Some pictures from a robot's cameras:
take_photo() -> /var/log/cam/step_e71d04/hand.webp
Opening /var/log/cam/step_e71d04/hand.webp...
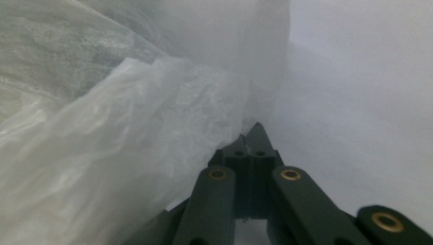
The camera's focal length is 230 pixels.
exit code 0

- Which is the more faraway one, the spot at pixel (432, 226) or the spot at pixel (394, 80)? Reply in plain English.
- Comparing the spot at pixel (394, 80) and the spot at pixel (432, 226), the more distant object is the spot at pixel (394, 80).
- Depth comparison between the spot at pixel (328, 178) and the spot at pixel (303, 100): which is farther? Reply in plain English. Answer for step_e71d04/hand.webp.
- In terms of distance to the camera, between the spot at pixel (328, 178) and the spot at pixel (303, 100) the larger belongs to the spot at pixel (303, 100).
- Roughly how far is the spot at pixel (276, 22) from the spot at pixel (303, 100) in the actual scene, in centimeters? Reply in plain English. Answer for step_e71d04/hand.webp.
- Going straight from the spot at pixel (276, 22) to the spot at pixel (303, 100) covers 6.6 centimeters.
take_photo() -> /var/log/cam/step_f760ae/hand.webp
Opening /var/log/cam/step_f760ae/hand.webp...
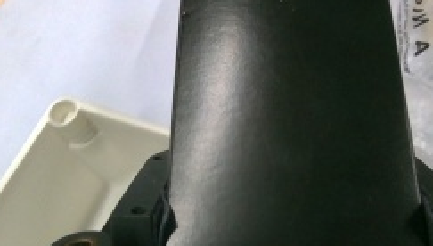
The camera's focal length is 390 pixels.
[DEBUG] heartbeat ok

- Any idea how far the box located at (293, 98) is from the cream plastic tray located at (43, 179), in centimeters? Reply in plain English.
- From the box located at (293, 98) to the cream plastic tray located at (43, 179) it is 18.8 centimeters.
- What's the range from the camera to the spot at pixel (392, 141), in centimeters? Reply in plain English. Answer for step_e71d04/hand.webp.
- The camera is separated from the spot at pixel (392, 141) by 12.8 centimeters.
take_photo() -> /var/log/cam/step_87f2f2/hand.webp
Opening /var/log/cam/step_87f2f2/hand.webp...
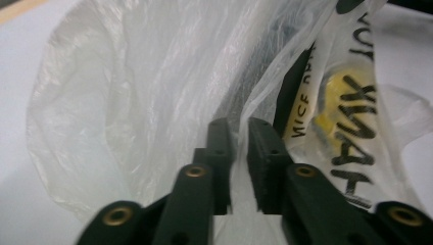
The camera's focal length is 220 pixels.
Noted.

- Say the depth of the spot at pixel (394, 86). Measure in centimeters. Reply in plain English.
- The range from the camera to the spot at pixel (394, 86) is 24.6 centimeters.
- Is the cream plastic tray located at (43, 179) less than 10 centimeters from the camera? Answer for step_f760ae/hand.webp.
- No
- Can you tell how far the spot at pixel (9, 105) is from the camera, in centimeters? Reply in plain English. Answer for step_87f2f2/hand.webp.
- Looking through the camera, the spot at pixel (9, 105) is about 21.1 centimeters away.
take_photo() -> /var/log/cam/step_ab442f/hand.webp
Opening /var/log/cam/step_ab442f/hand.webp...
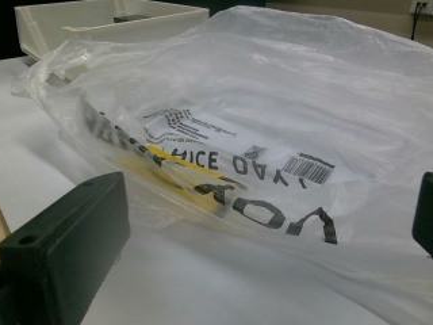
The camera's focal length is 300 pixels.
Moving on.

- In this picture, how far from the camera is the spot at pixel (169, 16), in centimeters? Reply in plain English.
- From the viewpoint of this photo, the spot at pixel (169, 16) is 39.4 centimeters away.
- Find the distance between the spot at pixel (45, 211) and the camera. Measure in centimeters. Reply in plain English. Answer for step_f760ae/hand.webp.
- The estimated depth of the spot at pixel (45, 211) from the camera is 23.6 centimeters.
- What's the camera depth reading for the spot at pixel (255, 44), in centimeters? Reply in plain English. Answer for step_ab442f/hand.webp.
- The distance between the camera and the spot at pixel (255, 44) comes out to 29.0 centimeters.
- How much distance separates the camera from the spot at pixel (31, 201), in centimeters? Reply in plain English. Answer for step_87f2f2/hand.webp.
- The range from the camera to the spot at pixel (31, 201) is 16.7 centimeters.
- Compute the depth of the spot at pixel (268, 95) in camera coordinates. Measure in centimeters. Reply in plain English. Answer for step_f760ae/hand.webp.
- The distance between the camera and the spot at pixel (268, 95) comes out to 9.0 centimeters.
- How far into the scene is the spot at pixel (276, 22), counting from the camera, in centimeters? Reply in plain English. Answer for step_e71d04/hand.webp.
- The spot at pixel (276, 22) is at a depth of 17.3 centimeters.
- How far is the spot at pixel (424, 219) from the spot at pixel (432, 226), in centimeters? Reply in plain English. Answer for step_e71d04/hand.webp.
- The spot at pixel (424, 219) and the spot at pixel (432, 226) are 0.4 centimeters apart.
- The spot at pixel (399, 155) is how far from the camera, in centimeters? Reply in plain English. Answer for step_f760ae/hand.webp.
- Seen from the camera, the spot at pixel (399, 155) lies at a depth of 8.1 centimeters.
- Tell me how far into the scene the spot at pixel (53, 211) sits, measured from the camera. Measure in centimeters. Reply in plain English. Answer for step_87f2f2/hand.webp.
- The depth at the spot at pixel (53, 211) is 16.4 centimeters.
